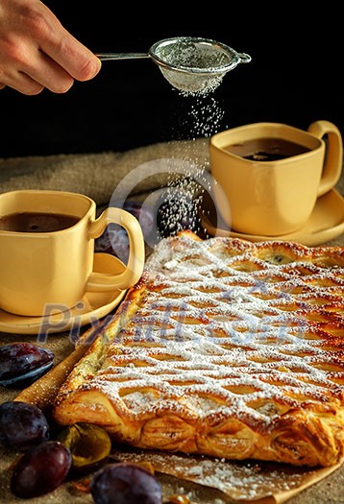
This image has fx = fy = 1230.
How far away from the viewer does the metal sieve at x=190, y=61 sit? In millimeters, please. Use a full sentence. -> The camera is separated from the metal sieve at x=190, y=61 by 926 mm.
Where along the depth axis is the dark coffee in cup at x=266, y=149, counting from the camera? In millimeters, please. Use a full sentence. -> The camera sees the dark coffee in cup at x=266, y=149 at a depth of 1038 mm.
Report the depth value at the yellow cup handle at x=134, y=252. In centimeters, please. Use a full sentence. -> Looking through the camera, the yellow cup handle at x=134, y=252 is about 89.1 cm away.
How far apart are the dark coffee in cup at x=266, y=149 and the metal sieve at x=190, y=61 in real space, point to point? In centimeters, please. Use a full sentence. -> The 3D distance between the dark coffee in cup at x=266, y=149 and the metal sieve at x=190, y=61 comes to 14.1 cm.
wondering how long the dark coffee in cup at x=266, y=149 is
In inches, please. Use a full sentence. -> Tip to tip, the dark coffee in cup at x=266, y=149 measures about 2.8 in.
